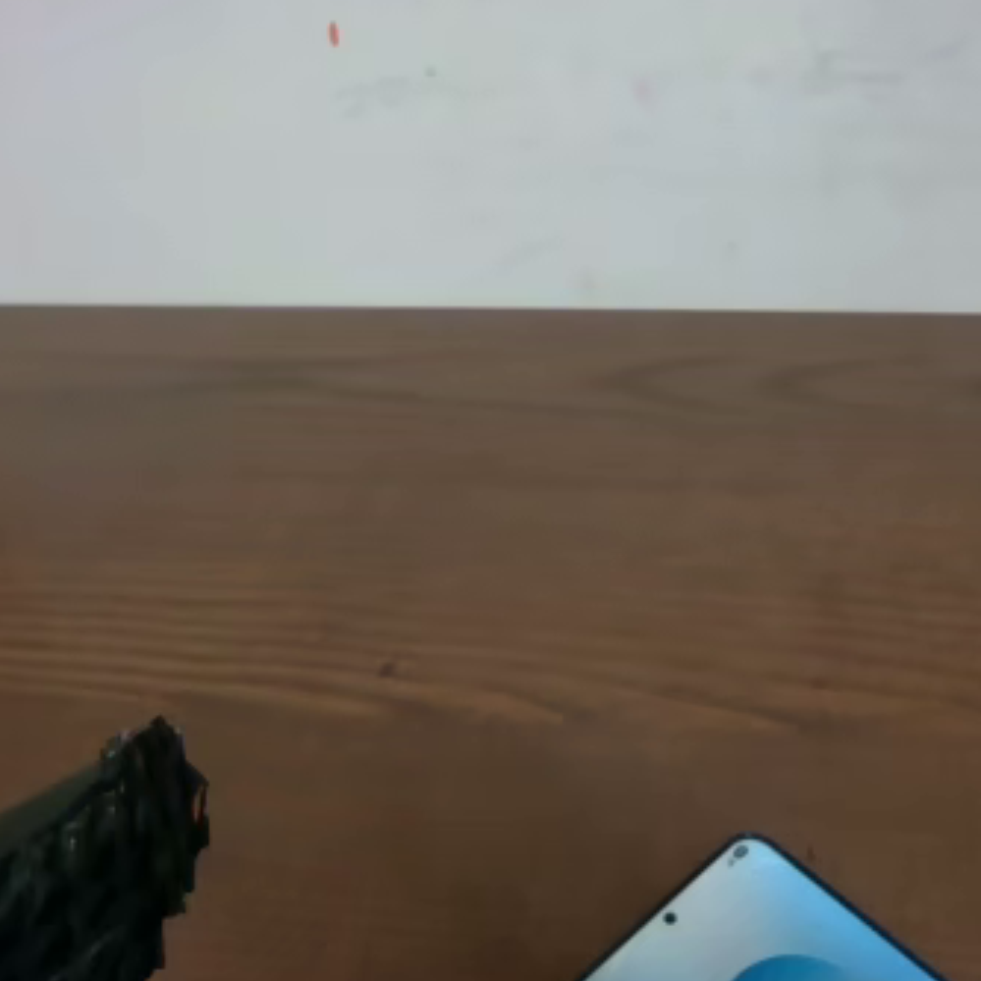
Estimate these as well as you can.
> How far must the jaws travel forward to reach the level of the phone?
(1) 2.0 inches
(2) 1.1 inches
(3) 3.8 inches
(4) 0.6 inches
(3) 3.8 inches
> which direction should the robot hand go, and how much, to face the phone straight on
(1) right 1.4 inches, up 5.7 inches
(2) left 1.4 inches, up 5.7 inches
(3) left 1.4 inches, down 5.7 inches
(4) right 1.4 inches, down 5.7 inches
(4) right 1.4 inches, down 5.7 inches
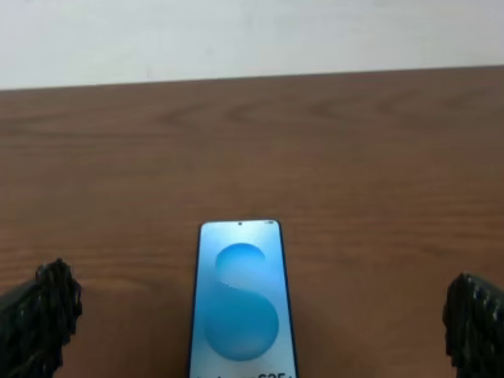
> How far must the jaws travel forward to reach the level of the phone?
(1) 5.4 inches
(2) 3.7 inches
(1) 5.4 inches
> which direction should the robot hand go, and how much, to face the phone straight on
(1) left 0.5 inches, up 6.9 inches
(2) left 0.5 inches, down 6.9 inches
(2) left 0.5 inches, down 6.9 inches
